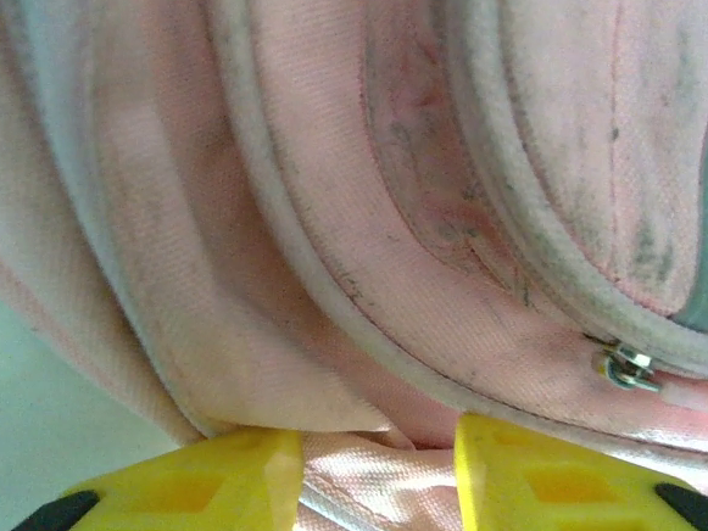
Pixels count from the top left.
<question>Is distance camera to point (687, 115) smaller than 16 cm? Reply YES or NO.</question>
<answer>YES.</answer>
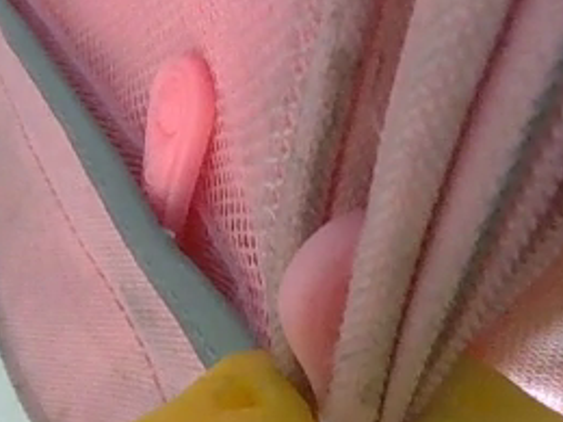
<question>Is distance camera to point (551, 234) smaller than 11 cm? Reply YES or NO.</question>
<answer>YES.</answer>
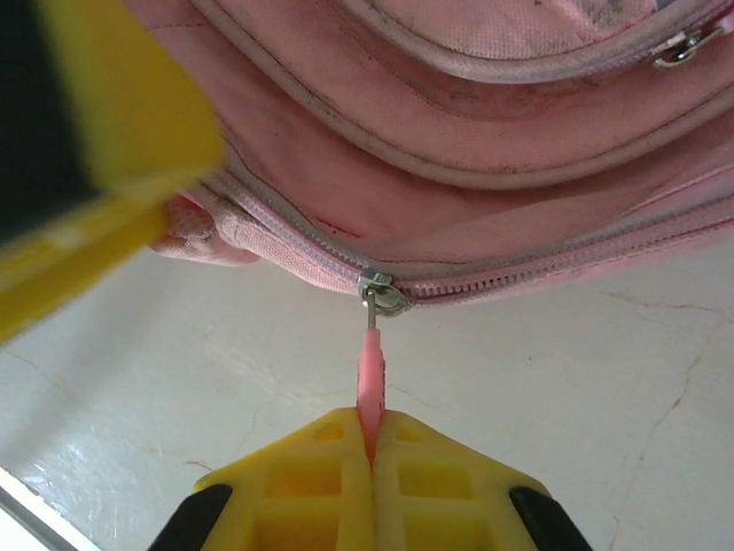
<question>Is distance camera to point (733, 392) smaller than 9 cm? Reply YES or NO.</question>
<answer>NO.</answer>
